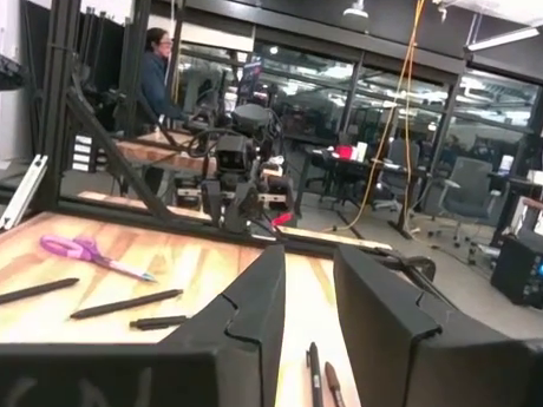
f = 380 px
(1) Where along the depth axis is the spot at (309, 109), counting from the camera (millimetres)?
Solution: The depth is 4964 mm.
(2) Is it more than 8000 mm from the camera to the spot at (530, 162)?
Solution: No
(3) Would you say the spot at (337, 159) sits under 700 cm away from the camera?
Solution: Yes
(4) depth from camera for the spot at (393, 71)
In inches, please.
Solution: 190.0 in, roughly.
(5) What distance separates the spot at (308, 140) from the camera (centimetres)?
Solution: 476.8 cm, roughly.
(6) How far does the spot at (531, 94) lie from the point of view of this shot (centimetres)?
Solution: 480.5 cm, roughly.
